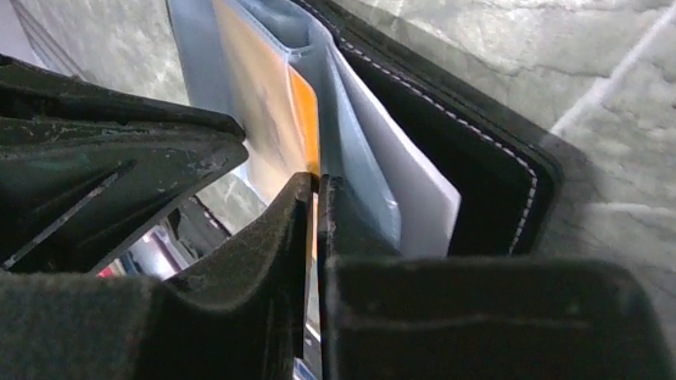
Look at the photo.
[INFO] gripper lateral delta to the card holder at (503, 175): right by 1.5 inches
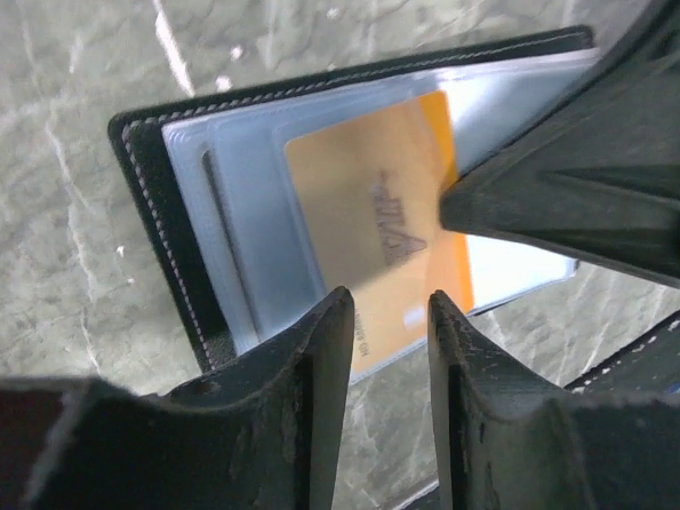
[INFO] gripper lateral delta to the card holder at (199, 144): left by 1.9 inches
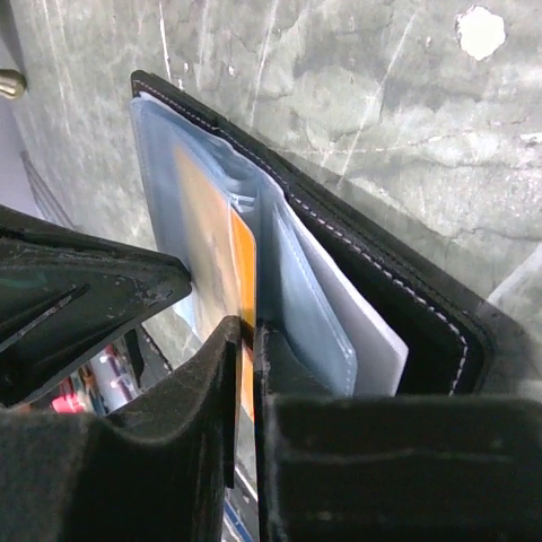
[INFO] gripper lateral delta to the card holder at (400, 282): right by 1.2 inches
